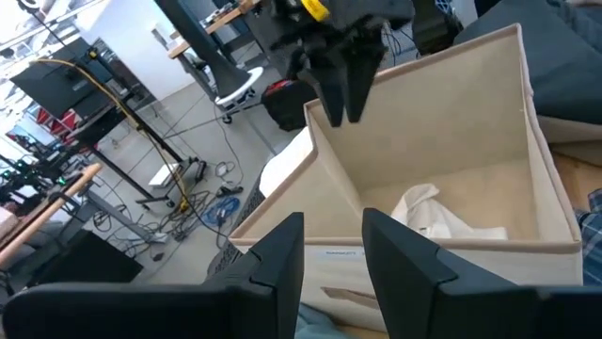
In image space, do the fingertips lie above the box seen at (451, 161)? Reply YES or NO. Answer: NO
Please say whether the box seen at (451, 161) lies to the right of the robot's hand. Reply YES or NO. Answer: YES
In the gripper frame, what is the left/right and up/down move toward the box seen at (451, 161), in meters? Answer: 0.225 m right; 0.093 m down
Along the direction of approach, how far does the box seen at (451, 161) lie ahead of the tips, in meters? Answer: About 0.364 m
